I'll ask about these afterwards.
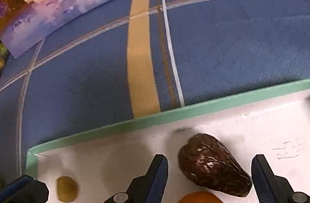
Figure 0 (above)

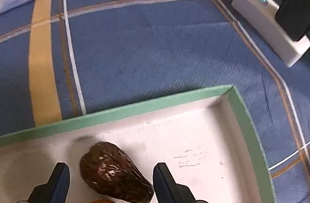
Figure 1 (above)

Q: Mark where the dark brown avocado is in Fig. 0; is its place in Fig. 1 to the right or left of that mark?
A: left
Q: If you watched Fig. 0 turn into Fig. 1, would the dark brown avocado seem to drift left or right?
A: left
